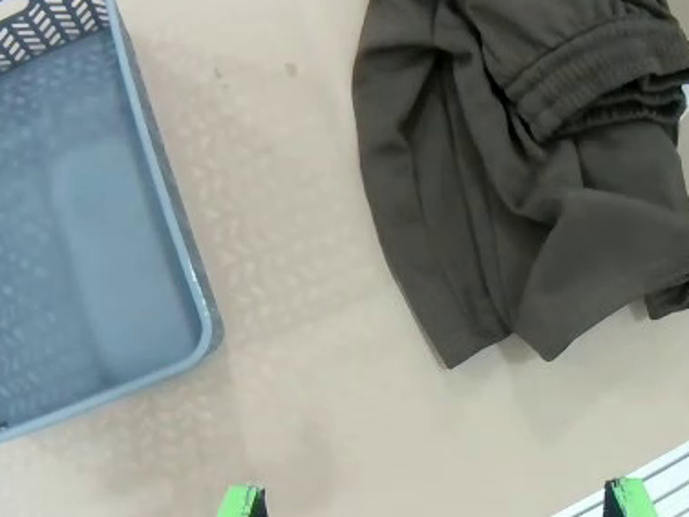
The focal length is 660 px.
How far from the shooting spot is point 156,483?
0.47m

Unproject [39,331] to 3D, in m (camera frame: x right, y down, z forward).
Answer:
(-0.238, 0.054, 0.474)

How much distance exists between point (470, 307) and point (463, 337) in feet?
0.07

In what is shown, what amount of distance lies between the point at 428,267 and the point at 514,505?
0.20 m

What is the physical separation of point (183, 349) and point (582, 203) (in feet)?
0.98

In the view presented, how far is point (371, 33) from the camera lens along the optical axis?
0.49m

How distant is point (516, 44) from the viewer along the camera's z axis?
0.44 metres

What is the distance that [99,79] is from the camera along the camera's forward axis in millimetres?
502

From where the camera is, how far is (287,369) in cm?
48.3

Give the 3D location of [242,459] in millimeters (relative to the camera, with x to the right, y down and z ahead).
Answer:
(-78, 148, 473)

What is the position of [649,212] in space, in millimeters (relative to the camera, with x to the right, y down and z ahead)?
(207, -33, 417)

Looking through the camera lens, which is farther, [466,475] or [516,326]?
[466,475]

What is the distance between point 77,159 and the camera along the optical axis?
0.49m

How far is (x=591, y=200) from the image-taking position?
1.342ft

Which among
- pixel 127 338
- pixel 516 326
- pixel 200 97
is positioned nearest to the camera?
pixel 516 326

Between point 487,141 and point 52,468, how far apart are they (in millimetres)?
412

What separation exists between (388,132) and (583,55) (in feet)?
0.51

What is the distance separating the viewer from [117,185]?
49.1 cm

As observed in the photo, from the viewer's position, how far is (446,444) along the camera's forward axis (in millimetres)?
480

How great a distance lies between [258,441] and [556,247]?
0.837ft

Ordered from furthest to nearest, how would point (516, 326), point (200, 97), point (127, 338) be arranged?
point (200, 97) > point (127, 338) > point (516, 326)

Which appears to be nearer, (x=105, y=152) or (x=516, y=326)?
(x=516, y=326)

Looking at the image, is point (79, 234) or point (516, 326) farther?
point (79, 234)
